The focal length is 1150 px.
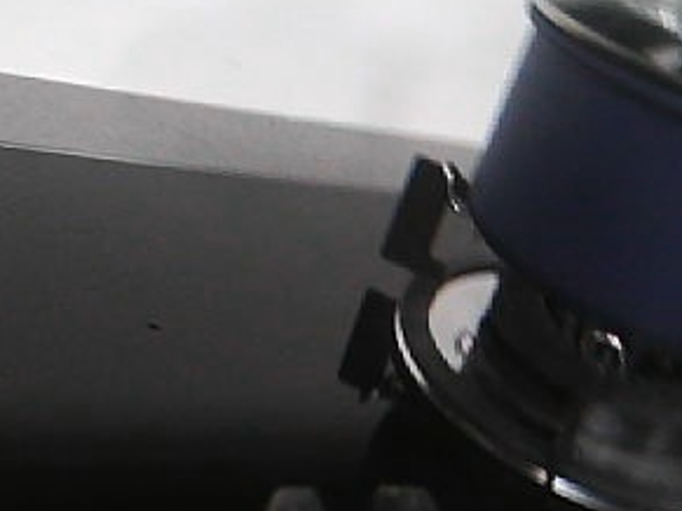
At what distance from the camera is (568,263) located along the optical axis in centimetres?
37.4

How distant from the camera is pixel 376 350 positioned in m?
0.447

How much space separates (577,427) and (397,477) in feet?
0.236

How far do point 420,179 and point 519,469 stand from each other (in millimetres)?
128

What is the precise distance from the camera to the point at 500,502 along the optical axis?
0.383m

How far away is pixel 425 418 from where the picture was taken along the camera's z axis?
41.5 cm

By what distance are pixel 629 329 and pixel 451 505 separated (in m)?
0.081

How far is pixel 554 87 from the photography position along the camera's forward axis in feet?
1.222

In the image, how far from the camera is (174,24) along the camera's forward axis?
59.3 centimetres

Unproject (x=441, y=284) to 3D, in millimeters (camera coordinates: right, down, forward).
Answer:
(43, 12, 490)

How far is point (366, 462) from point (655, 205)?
0.125 meters

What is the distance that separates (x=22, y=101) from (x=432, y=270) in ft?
0.706

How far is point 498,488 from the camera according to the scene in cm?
38.9

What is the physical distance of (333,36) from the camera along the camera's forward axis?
2.060ft

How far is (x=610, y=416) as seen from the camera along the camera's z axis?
409 millimetres

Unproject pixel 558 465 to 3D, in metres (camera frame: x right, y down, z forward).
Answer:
(0.075, 0.072, 0.398)

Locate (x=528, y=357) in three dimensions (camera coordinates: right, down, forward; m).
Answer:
(0.069, 0.037, 0.423)
